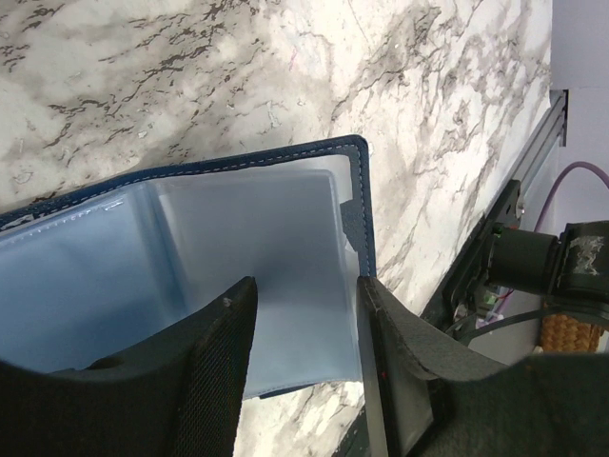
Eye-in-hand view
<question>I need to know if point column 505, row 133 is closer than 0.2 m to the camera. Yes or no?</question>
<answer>no</answer>
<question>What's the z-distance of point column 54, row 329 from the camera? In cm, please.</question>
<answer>12.7 cm</answer>
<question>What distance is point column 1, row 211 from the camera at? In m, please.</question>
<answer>0.115 m</answer>
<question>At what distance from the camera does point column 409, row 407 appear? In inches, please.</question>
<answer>2.4 in</answer>
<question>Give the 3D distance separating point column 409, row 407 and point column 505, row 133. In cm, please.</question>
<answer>43.2 cm</answer>
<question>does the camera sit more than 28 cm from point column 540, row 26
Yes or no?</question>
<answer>yes</answer>
